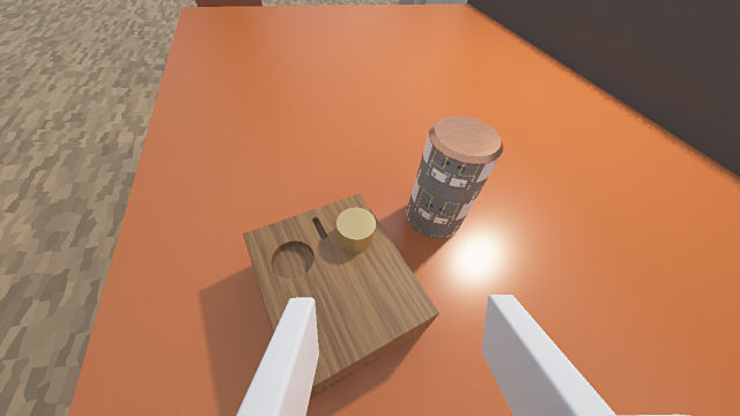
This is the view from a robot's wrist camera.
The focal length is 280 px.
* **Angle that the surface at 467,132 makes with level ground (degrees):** 0°
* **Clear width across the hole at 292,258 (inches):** 1.4 inches
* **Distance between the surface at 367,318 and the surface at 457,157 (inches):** 5.7 inches
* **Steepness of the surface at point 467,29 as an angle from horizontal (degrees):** 0°
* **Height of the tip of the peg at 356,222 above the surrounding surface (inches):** 0.8 inches
